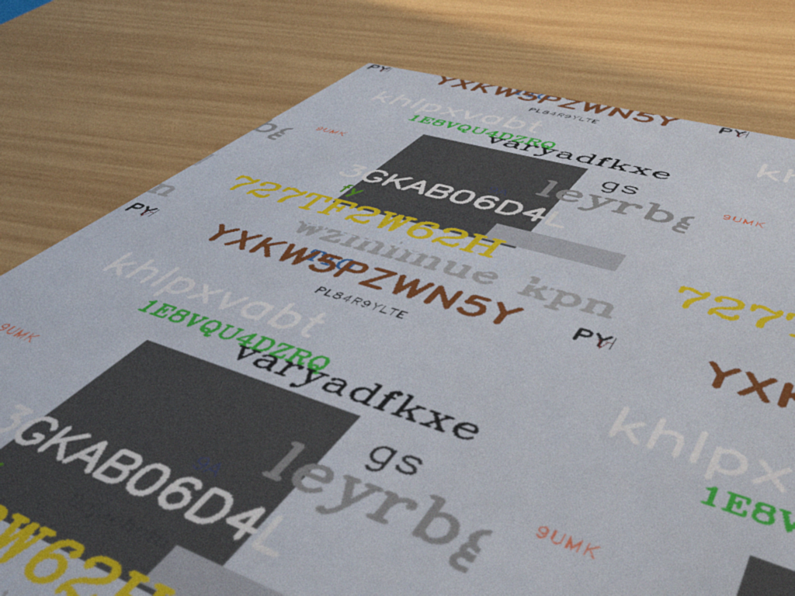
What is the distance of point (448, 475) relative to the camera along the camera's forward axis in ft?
0.592

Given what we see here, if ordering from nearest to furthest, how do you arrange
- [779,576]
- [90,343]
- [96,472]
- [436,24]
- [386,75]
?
[779,576] < [96,472] < [90,343] < [386,75] < [436,24]

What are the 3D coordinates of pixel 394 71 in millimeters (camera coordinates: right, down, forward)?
(-1, -85, 366)

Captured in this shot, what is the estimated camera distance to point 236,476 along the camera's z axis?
0.592 ft

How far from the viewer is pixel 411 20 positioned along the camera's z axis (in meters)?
0.421

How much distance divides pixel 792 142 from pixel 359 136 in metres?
0.137

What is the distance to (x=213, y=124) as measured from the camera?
0.325 meters

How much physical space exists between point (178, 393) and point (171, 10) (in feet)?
0.934

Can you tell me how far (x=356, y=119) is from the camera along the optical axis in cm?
32.7

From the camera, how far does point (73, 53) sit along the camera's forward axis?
1.275 feet

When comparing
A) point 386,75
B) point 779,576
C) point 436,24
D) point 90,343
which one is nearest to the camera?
point 779,576

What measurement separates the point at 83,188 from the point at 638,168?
16.4cm

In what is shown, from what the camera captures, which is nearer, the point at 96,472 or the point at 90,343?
the point at 96,472

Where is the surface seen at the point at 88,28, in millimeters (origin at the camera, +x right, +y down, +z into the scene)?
(-132, -115, 416)

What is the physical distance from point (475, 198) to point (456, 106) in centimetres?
7.0

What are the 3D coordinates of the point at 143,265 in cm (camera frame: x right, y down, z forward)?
(-6.4, -0.8, 24.6)

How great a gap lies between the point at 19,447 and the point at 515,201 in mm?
148

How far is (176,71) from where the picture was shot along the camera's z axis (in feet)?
1.213

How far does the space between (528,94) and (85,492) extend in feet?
0.736

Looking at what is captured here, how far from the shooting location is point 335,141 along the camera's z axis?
0.311 meters

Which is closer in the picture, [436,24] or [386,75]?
[386,75]

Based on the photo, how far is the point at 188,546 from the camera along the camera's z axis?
166 mm

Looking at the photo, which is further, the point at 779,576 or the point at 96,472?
the point at 96,472
